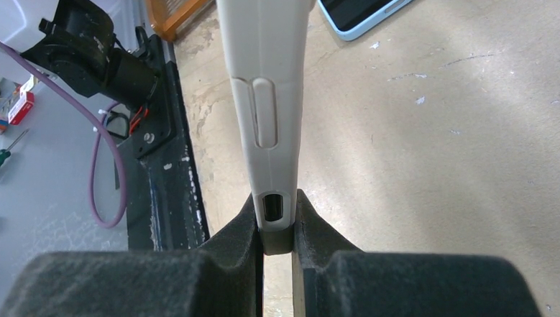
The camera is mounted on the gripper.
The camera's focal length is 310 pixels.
the spot at pixel (11, 117) distance from viewpoint: 678 mm
closest to lens, the spot at pixel (103, 84) or the spot at pixel (0, 126): the spot at pixel (103, 84)
the spot at pixel (552, 222) camera distance: 180 mm
nearest to cam (the spot at pixel (237, 171)|the spot at pixel (476, 144)): the spot at pixel (476, 144)
the spot at pixel (442, 69) distance from viewpoint: 242 mm
point-to-point distance the spot at pixel (442, 69)–the spot at pixel (11, 117): 834 mm
